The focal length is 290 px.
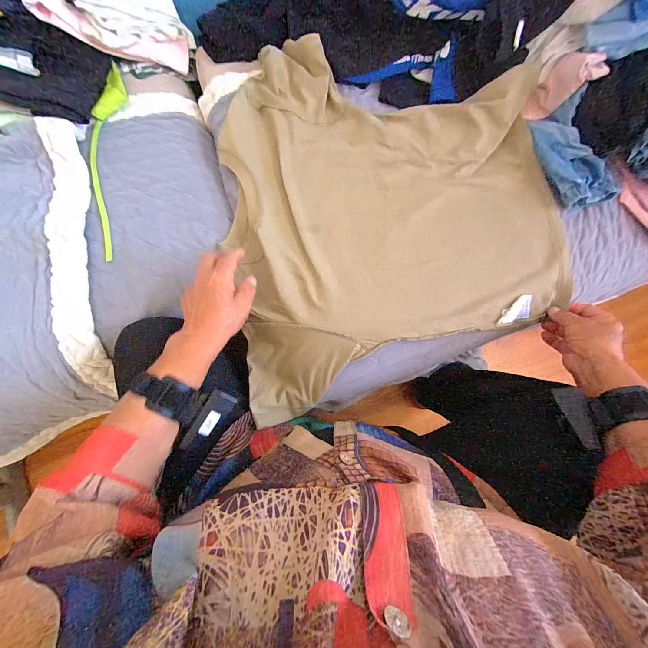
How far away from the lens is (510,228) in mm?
446

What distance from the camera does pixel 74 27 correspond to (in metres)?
0.419

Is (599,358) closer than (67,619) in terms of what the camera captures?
No

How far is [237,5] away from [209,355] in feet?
1.790

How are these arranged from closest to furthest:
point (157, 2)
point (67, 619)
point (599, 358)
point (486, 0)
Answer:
point (67, 619) → point (599, 358) → point (486, 0) → point (157, 2)

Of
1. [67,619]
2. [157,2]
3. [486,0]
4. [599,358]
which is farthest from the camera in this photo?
[157,2]

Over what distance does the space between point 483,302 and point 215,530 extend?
0.419 m

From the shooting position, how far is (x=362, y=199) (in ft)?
1.441

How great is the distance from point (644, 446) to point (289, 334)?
15.92 inches

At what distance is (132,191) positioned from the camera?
429mm

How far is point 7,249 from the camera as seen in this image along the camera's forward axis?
379 mm

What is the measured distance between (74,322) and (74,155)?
24.7 centimetres

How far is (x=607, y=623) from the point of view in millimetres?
174

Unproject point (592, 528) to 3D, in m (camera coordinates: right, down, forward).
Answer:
(0.271, 0.207, 0.288)

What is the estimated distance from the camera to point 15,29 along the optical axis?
0.390 metres

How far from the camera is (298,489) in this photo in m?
0.220

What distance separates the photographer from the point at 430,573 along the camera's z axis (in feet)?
0.536

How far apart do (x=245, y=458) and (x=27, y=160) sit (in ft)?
1.729

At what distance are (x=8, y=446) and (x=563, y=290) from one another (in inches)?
38.46

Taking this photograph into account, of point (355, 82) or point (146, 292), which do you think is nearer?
point (146, 292)

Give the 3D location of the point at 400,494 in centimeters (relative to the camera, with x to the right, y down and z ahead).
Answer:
(5.4, 12.0, 20.2)

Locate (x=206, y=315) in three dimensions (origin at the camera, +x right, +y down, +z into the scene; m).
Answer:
(-0.132, -0.009, 0.318)
